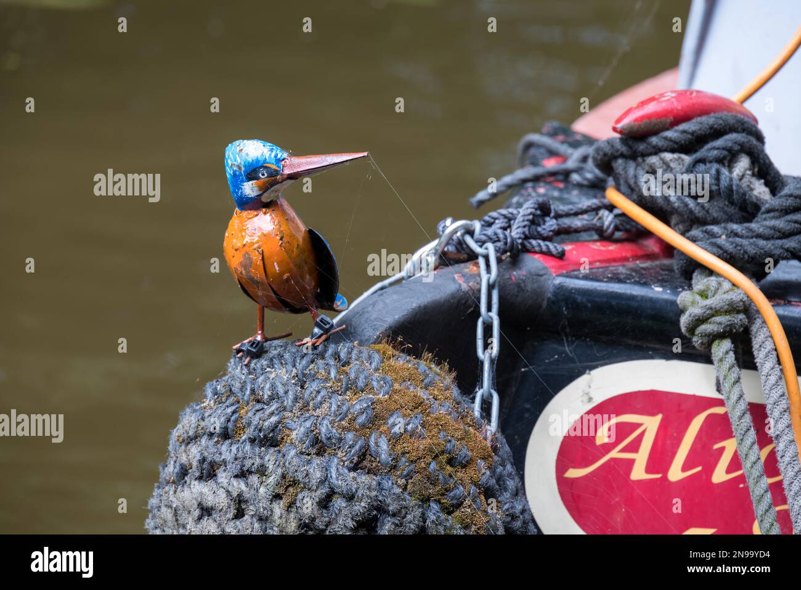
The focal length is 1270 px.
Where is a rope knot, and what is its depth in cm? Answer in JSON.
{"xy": [712, 309], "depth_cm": 130.1}
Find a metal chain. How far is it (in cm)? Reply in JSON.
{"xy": [486, 304], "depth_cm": 127.4}
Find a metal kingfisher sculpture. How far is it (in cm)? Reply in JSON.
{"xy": [279, 240], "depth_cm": 118.6}
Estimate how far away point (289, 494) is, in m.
1.15
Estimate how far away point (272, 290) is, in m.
1.20
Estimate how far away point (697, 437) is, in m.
1.33
